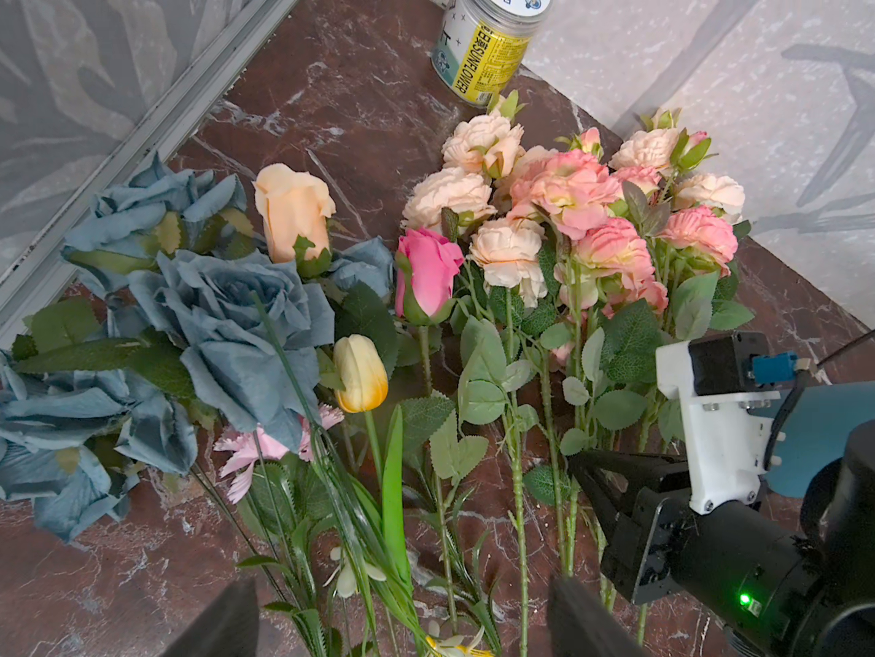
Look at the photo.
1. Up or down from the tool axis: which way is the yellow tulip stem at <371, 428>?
Down.
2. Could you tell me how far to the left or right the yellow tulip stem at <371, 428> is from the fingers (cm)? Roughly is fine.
2 cm to the left.
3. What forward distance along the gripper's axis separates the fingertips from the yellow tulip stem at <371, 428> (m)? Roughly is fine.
About 0.15 m.
